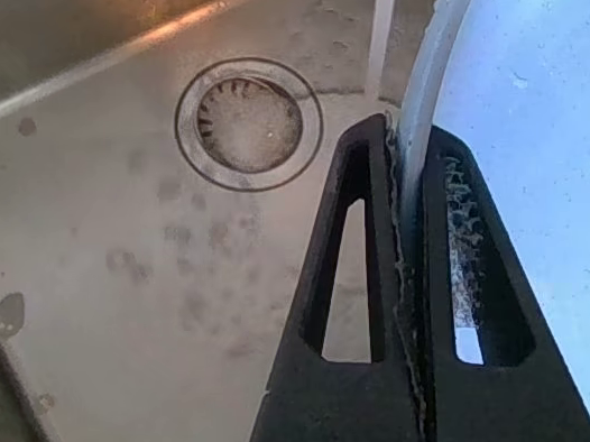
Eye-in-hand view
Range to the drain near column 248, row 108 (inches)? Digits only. 23.1
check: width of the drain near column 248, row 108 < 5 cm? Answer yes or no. no
